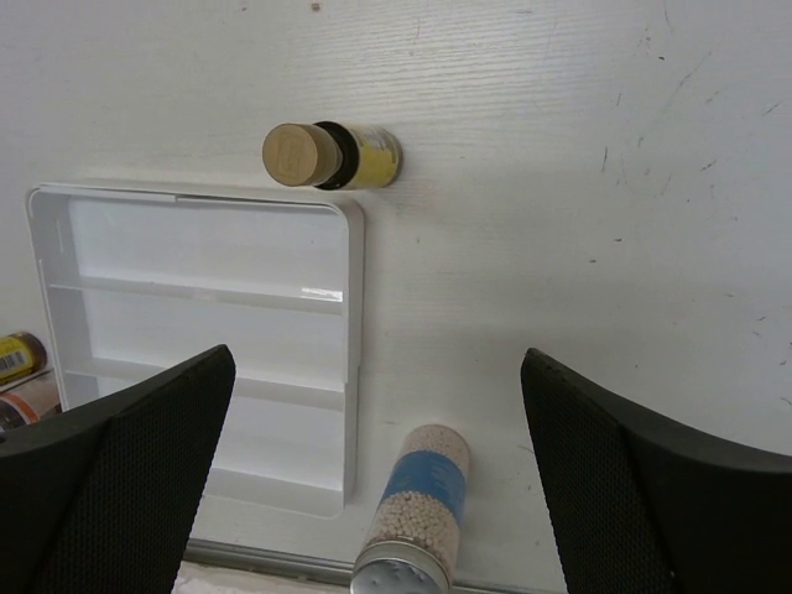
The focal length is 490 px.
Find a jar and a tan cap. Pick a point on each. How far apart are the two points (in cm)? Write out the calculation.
Jar: pixel (411, 545), depth: about 27.9 cm
Tan cap: pixel (301, 155), depth: about 21.7 cm
Offset in the image plane: about 21.2 cm
Depth offset = 27.9 - 21.7 = 6.2 cm
Total distance = sqrt(offset in the image plane^2 + depth offset^2) = sqrt(21.2^2 + 6.2^2) = 22.1 cm
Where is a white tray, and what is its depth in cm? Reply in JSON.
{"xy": [155, 277], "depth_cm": 41.9}
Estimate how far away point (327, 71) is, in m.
0.35
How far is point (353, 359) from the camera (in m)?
0.38
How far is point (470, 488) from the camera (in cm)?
41.6
